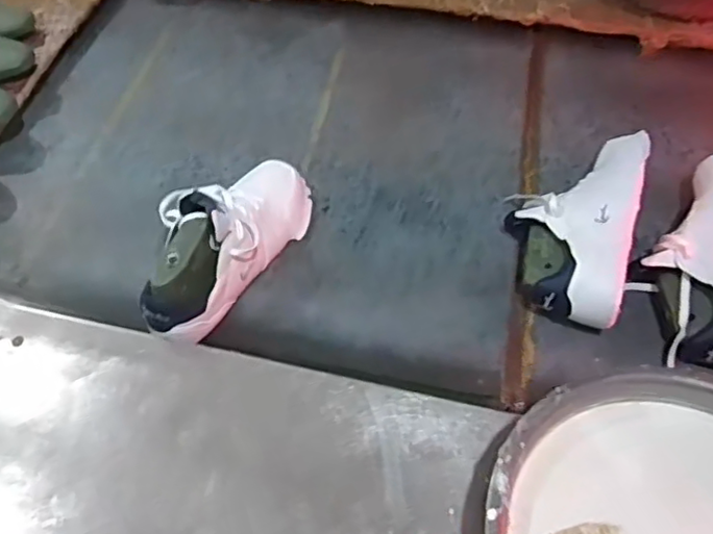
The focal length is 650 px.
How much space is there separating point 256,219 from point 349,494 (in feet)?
1.108

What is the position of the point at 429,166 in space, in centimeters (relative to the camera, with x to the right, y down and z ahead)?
(10.7, -14.9, 95.6)

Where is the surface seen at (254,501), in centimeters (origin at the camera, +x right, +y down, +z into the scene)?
(-9.6, 22.1, 61.3)

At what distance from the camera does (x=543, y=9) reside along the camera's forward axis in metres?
1.087

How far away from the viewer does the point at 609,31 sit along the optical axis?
42.85 inches

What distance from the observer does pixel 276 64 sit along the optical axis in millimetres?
1049

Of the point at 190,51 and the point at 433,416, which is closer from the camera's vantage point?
the point at 433,416

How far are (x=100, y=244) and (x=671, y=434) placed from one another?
68.3cm

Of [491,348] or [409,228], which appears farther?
[409,228]

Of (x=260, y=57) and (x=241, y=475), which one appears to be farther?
(x=260, y=57)

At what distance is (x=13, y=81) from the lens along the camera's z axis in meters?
0.958

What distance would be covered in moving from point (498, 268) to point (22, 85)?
30.30 inches

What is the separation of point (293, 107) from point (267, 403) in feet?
1.666

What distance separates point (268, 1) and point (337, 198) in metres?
0.482

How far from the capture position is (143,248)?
0.813 m

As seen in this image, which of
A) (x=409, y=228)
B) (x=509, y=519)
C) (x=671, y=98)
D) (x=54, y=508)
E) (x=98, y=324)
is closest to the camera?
(x=509, y=519)

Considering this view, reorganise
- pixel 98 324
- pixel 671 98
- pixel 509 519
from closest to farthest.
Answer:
pixel 509 519 < pixel 98 324 < pixel 671 98

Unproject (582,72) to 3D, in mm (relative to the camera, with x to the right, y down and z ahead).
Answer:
(372, -324, 1088)

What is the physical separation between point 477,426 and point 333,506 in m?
0.162

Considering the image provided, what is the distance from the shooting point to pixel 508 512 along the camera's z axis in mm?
548

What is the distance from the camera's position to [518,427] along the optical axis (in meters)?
0.585

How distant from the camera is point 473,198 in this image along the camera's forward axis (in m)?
0.899

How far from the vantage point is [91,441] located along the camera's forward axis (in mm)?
653
